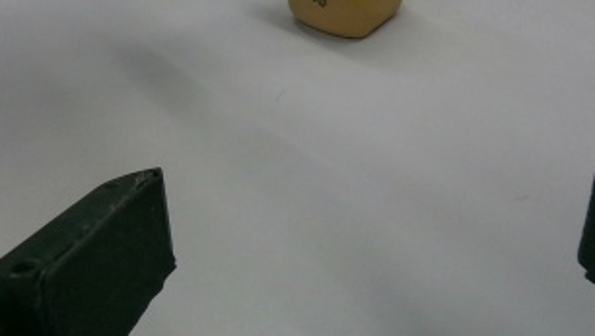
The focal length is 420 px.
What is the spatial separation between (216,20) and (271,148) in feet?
0.530

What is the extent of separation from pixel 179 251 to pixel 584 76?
0.235m

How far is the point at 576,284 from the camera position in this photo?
15.0 cm

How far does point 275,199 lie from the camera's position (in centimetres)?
20.5

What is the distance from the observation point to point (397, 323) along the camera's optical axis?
0.154 meters

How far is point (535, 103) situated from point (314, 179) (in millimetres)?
127

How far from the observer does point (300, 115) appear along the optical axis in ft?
0.798

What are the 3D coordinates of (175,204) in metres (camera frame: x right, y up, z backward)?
(-0.059, -0.018, -0.214)

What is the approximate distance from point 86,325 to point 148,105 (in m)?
0.225

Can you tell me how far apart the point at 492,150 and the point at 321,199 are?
0.088 metres

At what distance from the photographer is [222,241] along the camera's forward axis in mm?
194

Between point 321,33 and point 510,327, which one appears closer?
point 510,327

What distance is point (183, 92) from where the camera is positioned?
279 mm

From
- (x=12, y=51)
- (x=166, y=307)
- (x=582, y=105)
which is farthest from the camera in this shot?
(x=12, y=51)

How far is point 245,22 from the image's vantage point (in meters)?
0.328

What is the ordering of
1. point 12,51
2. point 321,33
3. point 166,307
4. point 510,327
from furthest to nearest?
point 12,51, point 321,33, point 166,307, point 510,327

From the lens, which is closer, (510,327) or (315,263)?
(510,327)

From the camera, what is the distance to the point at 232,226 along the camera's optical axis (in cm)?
19.9

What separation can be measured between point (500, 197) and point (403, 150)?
52mm

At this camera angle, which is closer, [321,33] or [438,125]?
[438,125]

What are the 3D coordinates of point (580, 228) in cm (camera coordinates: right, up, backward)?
(11.7, -2.5, -16.4)

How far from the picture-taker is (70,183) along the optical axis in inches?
9.38

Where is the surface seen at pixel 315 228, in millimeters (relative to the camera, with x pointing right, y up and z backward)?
(9, -27, -190)
